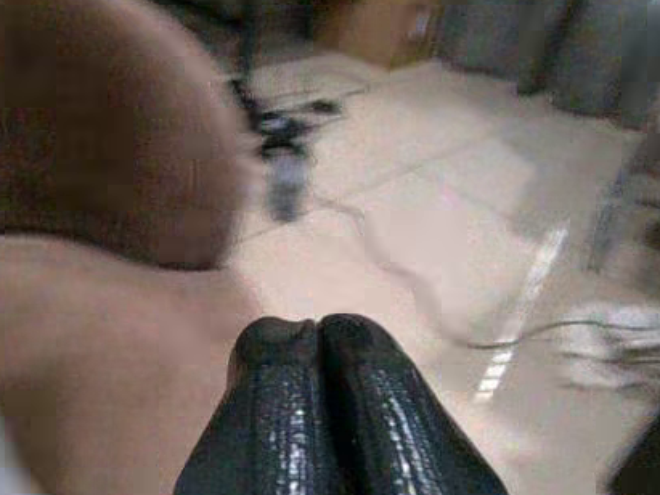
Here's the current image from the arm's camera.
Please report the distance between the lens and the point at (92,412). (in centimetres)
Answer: 58.1 centimeters
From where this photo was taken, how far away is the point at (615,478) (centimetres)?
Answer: 108.9 centimeters
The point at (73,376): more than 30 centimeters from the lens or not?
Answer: yes
